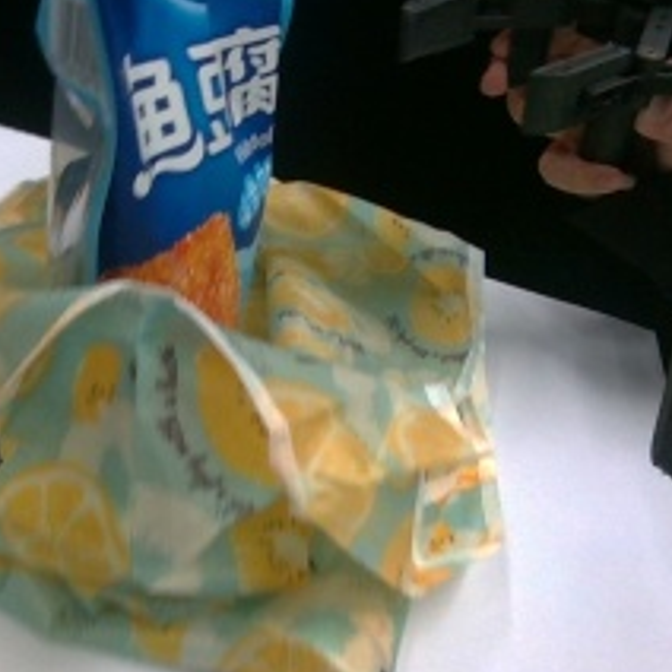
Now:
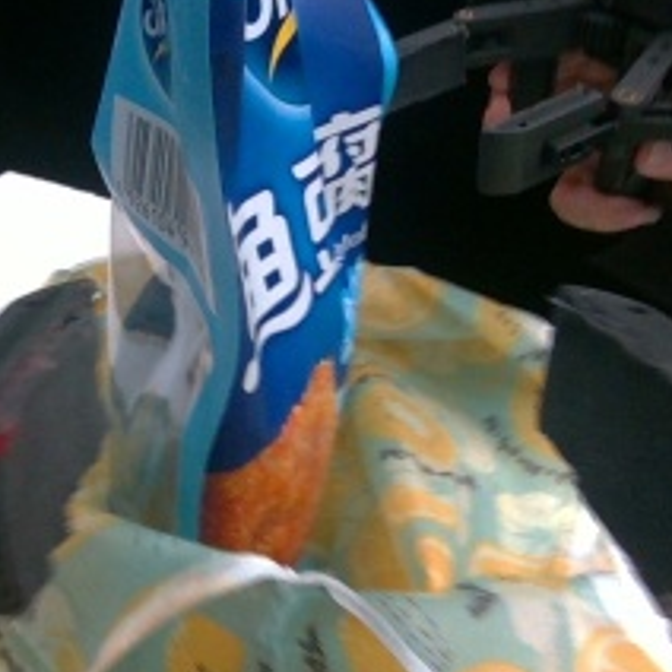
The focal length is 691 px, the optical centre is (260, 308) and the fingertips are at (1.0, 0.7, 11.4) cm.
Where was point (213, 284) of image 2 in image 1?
[109, 109]
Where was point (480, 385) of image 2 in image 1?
[387, 291]
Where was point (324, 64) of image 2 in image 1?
out of view
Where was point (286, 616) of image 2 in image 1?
[145, 322]
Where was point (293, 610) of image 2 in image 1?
[150, 317]
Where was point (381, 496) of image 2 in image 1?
[273, 339]
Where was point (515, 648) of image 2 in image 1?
[329, 385]
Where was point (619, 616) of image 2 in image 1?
[439, 406]
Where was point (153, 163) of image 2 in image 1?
[76, 31]
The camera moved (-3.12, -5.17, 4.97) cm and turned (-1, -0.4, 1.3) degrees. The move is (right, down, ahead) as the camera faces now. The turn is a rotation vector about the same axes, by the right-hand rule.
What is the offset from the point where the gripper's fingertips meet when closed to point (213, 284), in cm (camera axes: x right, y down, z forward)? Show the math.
In image 1: (109, 109)
Lens distortion: small
With the camera's turn undone = (109, 109) rotated by (1, 0.4, -1.3) degrees = (109, 100)
Shift in y = 100 - 284 = -184 px
Pixels from centre = 100 - 308 = -208 px
Depth = (focal length * move down - pixels from centre * move ahead) / shift = (691 * (-5.17) - (-208) * 4.97) / (-184) = (-3572.47 - (-1033.76)) / (-184) = -2538.71 / (-184) = 13.8 cm
Right of the camera = (x - centre x) * depth / focal length = (213 - 260) * 13.8 / 691 = -0.9 cm
Down from the camera = (y - centre y) * depth / focal length = (284 - 308) * 13.8 / 691 = -0.5 cm
From the fingertips = (right, down, depth) - fingertips = (-0.9, -0.5, 13.8) - (1.0, 0.7, 11.4) = (-1.9, -1.2, 2.4) cm
Between the fingers? no
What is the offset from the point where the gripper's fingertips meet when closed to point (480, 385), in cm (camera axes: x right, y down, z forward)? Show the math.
In image 1: (387, 291)
Lens distortion: small
With the camera's turn undone = (387, 291) rotated by (1, 0.4, -1.3) degrees = (392, 276)
Shift in y = 276 - 385 = -109 px
Pixels from centre = 276 - 308 = -32 px
Depth = (focal length * move down - pixels from centre * move ahead) / shift = (691 * (-5.17) - (-32) * 4.97) / (-109) = (-3572.47 - (-159.04)) / (-109) = -3413.43 / (-109) = 31.3 cm
Right of the camera = (x - centre x) * depth / focal length = (480 - 260) * 31.3 / 691 = 10.0 cm
Down from the camera = (y - centre y) * depth / focal length = (385 - 308) * 31.3 / 691 = 3.5 cm
From the fingertips = (right, down, depth) - fingertips = (10.0, 3.5, 31.3) - (1.0, 0.7, 11.4) = (9.0, 2.8, 19.9) cm
Between the fingers? no
